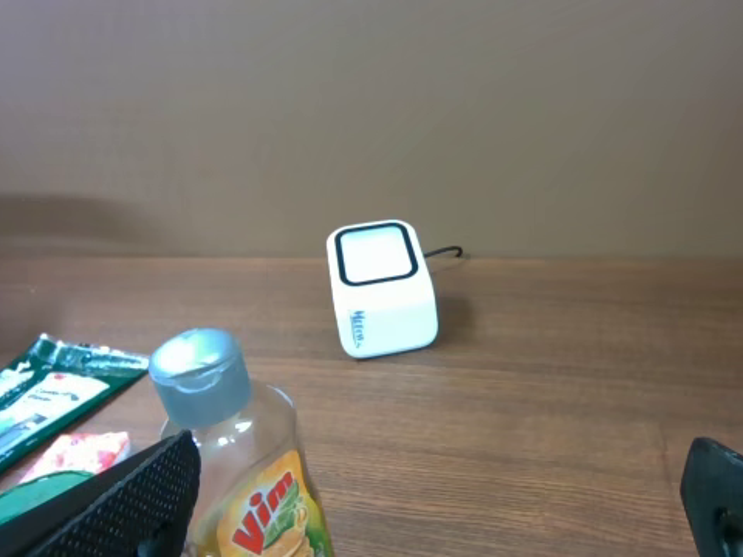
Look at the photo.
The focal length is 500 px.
In image space, the end effector points at the bottle at <257, 517> after moving down.
To be in line with the bottle at <257, 517>, the fingertips should slide 2.8 inches left.
The photo places the bottle at <257, 517> at a depth of 7.5 inches.
